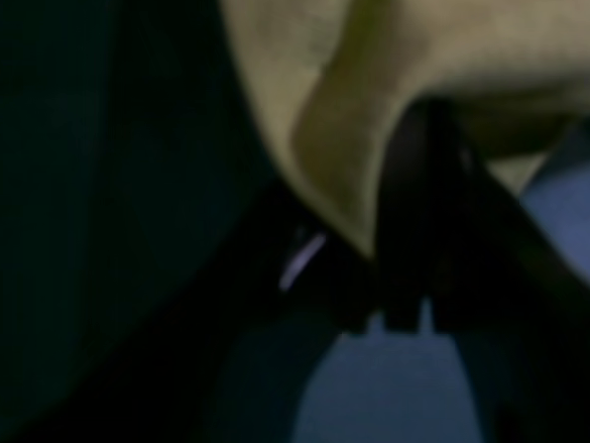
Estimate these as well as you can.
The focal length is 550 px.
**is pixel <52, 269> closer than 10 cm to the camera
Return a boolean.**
false

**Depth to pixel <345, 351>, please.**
17.3 cm

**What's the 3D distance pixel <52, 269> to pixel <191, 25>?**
7.6 cm

